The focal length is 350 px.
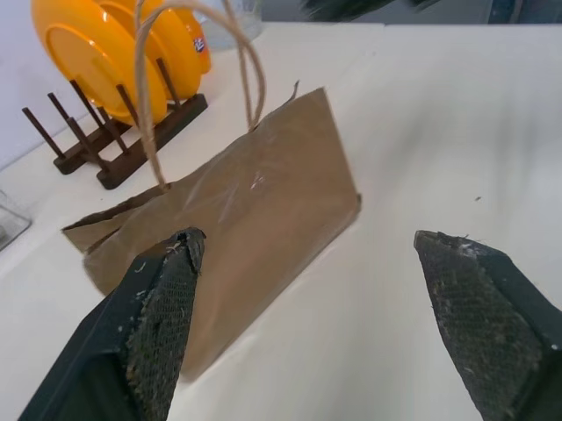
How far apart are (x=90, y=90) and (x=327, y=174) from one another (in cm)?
38.5

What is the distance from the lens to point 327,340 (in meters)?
0.251

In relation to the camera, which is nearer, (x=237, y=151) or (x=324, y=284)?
(x=237, y=151)

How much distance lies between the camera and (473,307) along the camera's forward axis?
74mm

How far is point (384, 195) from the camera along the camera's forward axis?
1.123 feet

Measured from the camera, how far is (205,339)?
0.256 metres

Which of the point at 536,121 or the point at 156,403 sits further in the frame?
the point at 536,121

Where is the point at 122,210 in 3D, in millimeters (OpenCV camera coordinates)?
(-90, -2, 199)

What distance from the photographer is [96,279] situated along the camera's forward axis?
0.646ft

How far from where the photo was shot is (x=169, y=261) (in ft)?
0.259

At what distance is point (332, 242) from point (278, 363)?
11.4cm

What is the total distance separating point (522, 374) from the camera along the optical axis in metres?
0.061

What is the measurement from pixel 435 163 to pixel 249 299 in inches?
9.38

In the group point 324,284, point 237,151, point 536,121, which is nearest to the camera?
point 237,151

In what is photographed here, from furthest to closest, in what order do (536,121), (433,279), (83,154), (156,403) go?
1. (83,154)
2. (536,121)
3. (433,279)
4. (156,403)

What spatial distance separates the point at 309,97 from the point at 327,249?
0.426ft

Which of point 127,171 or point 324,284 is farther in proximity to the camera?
point 127,171

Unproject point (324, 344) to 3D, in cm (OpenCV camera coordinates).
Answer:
(3.2, 9.4, 25.0)

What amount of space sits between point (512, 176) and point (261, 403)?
301mm

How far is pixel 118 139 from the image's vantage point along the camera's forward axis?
1.450 feet

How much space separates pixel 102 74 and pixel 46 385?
45.7 centimetres

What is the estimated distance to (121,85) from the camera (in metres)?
0.422

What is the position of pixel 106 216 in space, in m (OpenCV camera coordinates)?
(-0.098, 0.002, 0.197)
